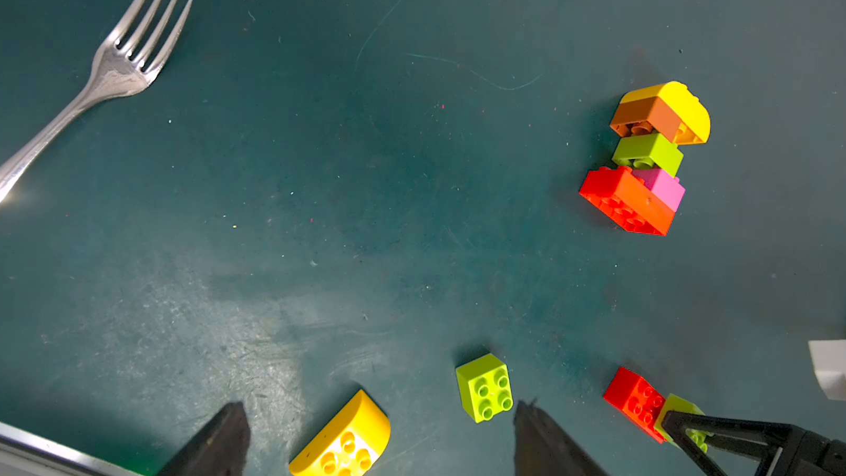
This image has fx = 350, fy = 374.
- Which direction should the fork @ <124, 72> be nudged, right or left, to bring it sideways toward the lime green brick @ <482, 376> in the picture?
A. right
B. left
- A.
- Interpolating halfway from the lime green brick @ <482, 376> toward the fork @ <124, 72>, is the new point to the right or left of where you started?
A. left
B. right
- A.
